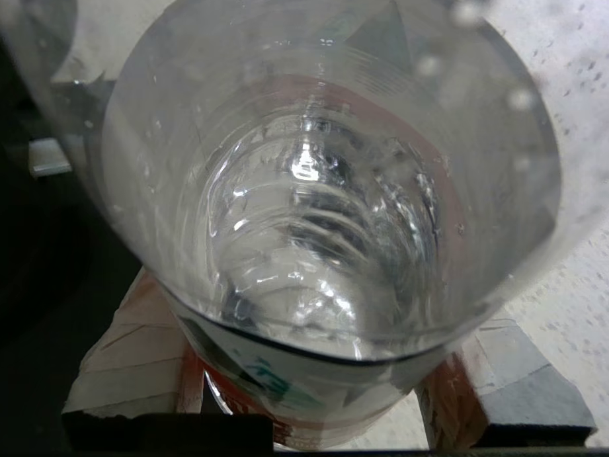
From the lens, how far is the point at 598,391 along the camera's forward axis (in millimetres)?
196

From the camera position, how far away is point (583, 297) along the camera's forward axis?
215mm

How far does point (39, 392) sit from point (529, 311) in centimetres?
23.2

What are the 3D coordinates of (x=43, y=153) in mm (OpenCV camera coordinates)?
(-132, -38, 202)

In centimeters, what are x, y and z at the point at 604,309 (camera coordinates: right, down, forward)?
(14.1, 3.8, 21.3)

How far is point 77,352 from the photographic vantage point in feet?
0.625

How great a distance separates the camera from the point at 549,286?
21.7 centimetres

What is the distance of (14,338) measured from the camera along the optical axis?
0.627 feet

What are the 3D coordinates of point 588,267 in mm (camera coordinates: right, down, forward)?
(139, 19, 222)

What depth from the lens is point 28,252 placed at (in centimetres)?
18.6

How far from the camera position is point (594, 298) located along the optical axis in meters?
0.215

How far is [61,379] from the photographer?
0.607 ft

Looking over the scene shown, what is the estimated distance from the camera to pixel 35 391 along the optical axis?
18.2 centimetres
